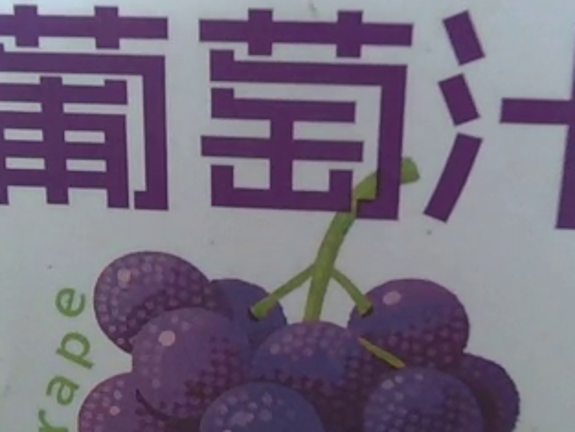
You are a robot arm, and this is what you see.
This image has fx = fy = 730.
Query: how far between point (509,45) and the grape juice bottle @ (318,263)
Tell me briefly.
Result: It comes to 2.1 cm.
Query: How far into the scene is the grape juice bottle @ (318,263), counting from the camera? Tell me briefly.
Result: I'd estimate 5.5 cm.
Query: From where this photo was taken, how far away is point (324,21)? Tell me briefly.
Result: Estimated at 5.3 cm.
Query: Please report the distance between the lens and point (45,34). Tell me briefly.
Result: Close to 5.4 cm.
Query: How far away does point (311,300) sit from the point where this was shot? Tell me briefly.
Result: It's roughly 5.5 cm from the lens.
